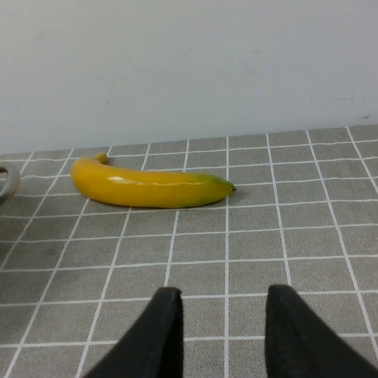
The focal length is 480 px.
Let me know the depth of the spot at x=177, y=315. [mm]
102 mm
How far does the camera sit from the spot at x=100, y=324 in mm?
325 mm
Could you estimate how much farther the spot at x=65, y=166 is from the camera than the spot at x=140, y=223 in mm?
110 mm
